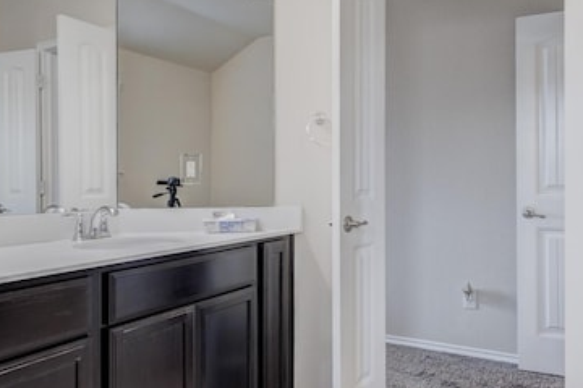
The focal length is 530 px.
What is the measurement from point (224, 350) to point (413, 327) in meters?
1.80

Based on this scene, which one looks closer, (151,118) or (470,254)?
(151,118)

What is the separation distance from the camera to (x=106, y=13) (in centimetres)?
229

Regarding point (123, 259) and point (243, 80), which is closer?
point (123, 259)

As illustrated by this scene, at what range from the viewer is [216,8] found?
2.43 m

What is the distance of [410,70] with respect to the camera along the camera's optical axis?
136 inches

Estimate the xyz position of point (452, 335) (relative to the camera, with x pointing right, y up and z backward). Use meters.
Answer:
(1.03, -0.89, -3.36)

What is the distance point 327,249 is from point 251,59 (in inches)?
38.5

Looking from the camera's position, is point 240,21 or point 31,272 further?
point 240,21

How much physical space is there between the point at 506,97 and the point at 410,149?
2.25 ft

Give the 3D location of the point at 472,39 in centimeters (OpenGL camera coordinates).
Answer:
(115, 98, -321)

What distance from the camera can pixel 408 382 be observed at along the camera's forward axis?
9.58 feet

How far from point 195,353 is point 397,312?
1942 millimetres

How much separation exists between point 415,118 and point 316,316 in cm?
158

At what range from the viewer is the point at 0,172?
1.94 m

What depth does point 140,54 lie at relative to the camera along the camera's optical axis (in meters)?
2.36

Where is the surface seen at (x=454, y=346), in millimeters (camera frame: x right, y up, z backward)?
(1035, -961, -3350)

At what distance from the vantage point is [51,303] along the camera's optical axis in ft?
4.88

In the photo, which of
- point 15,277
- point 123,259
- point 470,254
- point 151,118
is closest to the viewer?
point 15,277

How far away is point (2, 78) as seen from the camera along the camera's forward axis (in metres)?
1.93

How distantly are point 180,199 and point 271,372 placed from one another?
2.85 ft

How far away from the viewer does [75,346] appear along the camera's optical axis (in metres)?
1.56

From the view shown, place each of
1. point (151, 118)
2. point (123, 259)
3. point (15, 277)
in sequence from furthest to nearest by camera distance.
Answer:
1. point (151, 118)
2. point (123, 259)
3. point (15, 277)
